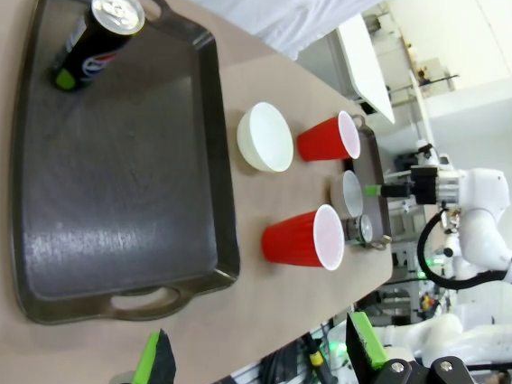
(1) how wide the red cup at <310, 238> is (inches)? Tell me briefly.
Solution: Measured across, the red cup at <310, 238> comes to 3.0 in.
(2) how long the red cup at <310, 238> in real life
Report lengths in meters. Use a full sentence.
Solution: The object referred to as the red cup at <310, 238> is roughly 0.130 m long.
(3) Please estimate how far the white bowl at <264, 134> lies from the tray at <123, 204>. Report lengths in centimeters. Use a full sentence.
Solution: The segment joining the white bowl at <264, 134> and the tray at <123, 204> has a length of 24.6 cm.
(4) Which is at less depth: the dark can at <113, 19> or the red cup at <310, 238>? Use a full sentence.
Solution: Checking the dark can at <113, 19> against the red cup at <310, 238>, the one with less depth is the dark can.
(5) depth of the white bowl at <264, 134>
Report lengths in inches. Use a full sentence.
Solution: The white bowl at <264, 134> appears at a camera distance of 19.3 in.
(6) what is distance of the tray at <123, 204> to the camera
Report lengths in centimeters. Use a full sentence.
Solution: The camera is separated from the tray at <123, 204> by 33.7 cm.
